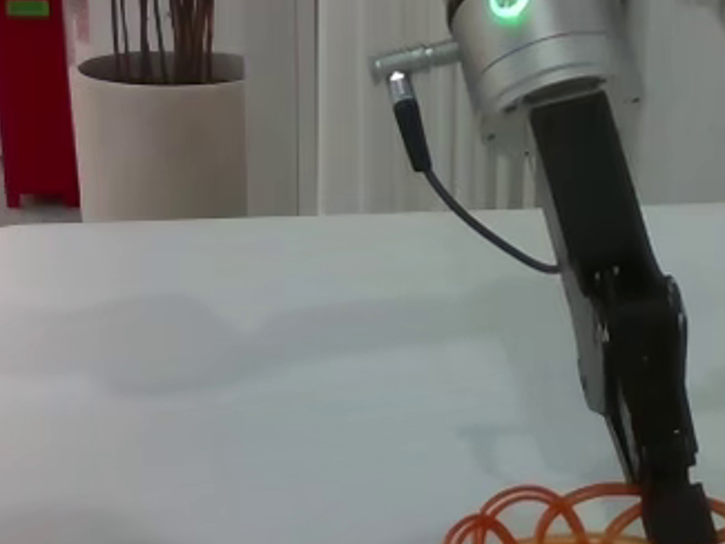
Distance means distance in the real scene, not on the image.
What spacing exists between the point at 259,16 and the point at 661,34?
0.70 metres

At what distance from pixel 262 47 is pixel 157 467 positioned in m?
1.57

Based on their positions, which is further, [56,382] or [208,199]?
[208,199]

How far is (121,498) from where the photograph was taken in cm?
51.0

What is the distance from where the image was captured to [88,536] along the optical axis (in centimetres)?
48.3

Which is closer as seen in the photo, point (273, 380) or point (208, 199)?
point (273, 380)

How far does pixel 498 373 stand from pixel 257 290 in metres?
0.16

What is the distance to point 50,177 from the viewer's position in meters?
3.03

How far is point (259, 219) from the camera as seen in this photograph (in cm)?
85.5

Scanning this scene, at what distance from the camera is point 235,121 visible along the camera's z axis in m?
2.24

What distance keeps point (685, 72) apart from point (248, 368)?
0.96 metres

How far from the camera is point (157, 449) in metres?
0.55

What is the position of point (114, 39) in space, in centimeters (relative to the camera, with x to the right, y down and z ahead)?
(-47.6, -44.9, 267.6)

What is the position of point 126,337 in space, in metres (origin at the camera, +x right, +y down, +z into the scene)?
(-0.114, 0.032, 0.663)

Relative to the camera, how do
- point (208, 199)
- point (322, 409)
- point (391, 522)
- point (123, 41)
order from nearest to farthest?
point (391, 522)
point (322, 409)
point (208, 199)
point (123, 41)

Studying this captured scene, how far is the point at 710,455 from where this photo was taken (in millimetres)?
539

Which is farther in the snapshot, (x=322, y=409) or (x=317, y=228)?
(x=317, y=228)

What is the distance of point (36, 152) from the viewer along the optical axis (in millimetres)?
3014

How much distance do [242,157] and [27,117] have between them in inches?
35.24

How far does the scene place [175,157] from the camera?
88.77 inches

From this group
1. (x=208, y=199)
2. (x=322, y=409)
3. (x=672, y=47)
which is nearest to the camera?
(x=322, y=409)

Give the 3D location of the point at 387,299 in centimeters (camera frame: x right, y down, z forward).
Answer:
(1.3, 1.5, 71.4)

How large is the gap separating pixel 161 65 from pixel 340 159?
856mm
